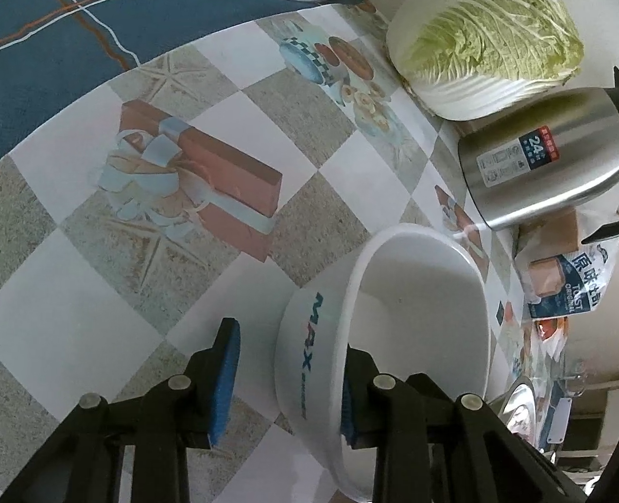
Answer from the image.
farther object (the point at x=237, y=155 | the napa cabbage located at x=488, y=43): the napa cabbage located at x=488, y=43
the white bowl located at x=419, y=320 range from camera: 157 mm
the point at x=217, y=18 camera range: 156 mm
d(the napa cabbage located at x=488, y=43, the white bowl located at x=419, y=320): 228 mm
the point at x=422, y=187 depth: 234 mm
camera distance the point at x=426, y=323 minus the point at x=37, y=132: 68 mm
